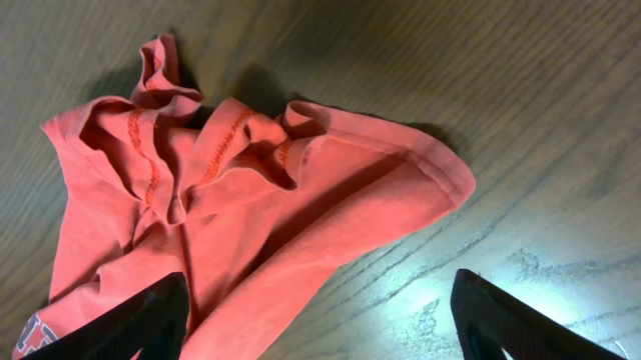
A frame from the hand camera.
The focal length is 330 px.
> left or right of the gripper, the red cloth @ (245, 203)?
left
> What's the along-axis gap between the gripper tips and the red cloth in centimetres?
11.8 centimeters
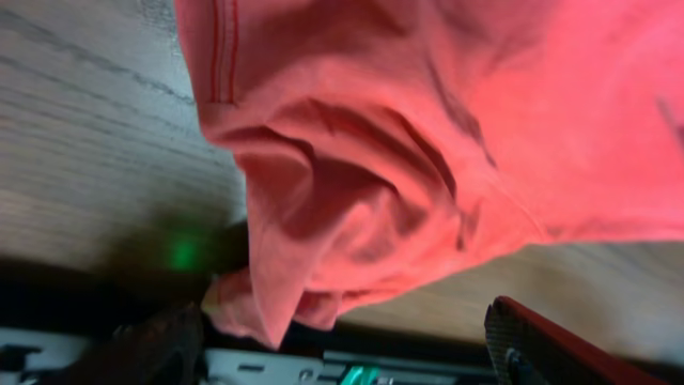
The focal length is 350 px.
> left or right of the gripper, the red cloth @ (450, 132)?
right
> What's the along-axis gap between the gripper tips and the red cloth in centimetres?
8.9 centimeters
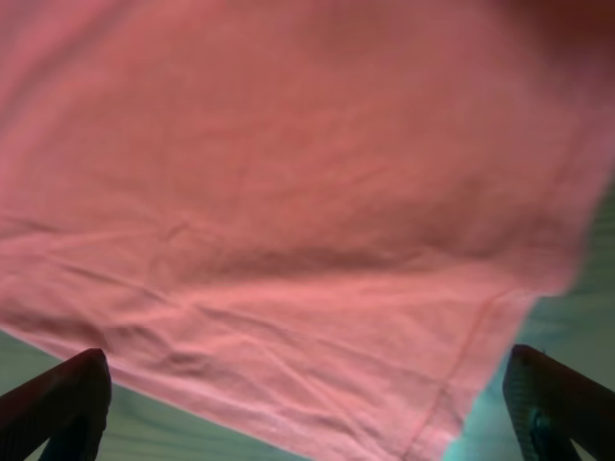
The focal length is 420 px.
> left or right of the gripper, the red cloth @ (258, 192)?
left
> What's the along-axis gap between the gripper tips and the red cloth in centimetres?
11.9 centimeters
